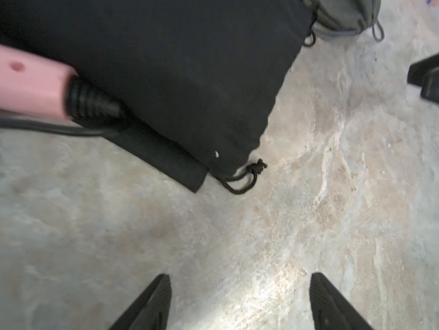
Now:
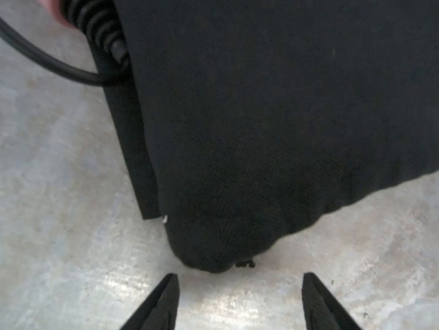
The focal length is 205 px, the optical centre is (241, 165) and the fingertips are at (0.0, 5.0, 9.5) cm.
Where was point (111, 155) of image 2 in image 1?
[147, 176]
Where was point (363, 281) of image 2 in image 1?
[317, 135]
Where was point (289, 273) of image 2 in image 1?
[284, 159]
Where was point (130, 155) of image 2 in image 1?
[164, 160]
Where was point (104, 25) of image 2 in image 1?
[97, 99]
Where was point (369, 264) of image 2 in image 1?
[313, 124]
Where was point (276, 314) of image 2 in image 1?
[294, 183]
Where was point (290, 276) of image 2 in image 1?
[286, 160]
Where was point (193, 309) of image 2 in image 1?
[257, 216]
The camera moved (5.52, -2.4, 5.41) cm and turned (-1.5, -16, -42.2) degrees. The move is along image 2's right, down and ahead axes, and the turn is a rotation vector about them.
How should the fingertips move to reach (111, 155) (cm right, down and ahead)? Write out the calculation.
In image 1: (147, 176)
Lens distortion: small
With the camera's turn undone = (147, 176) rotated by (1.5, 16, 42.2) degrees = (222, 129)
Shift in x = 222 - 111 = 111 px
Pixels from centre = 222 - 241 = -19 px
Depth = (focal length × move right - pixels from centre × move ahead) / shift = (205 × 5.52 - (-19) × 5.41) / 111 = (1131.6 - (-102.79)) / 111 = 1234.39 / 111 = 11.1 cm
Right of the camera = (x - centre x) × depth / focal length = (111 - 241) × 11.1 / 205 = -7.0 cm
Down from the camera = (y - centre y) × depth / focal length = (155 - 165) × 11.1 / 205 = -0.5 cm
From the fingertips = (right, down, depth) - fingertips = (-7.0, -0.5, 11.1) - (0.0, 5.0, 9.5) = (-7.0, -5.5, 1.6) cm
Between the fingers? no
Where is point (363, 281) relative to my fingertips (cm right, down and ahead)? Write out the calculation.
In image 1: (317, 135)
Lens distortion: small, but non-square pixels can throw off triangulation
Estimated depth ≈ 13.8 cm
Right of the camera ≈ 8.3 cm
Down from the camera ≈ 7.4 cm
From the fingertips = (right, down, depth) - fingertips = (8.3, 7.4, 13.8) - (0.0, 5.0, 9.5) = (8.3, 2.4, 4.3) cm
Between the fingers? no
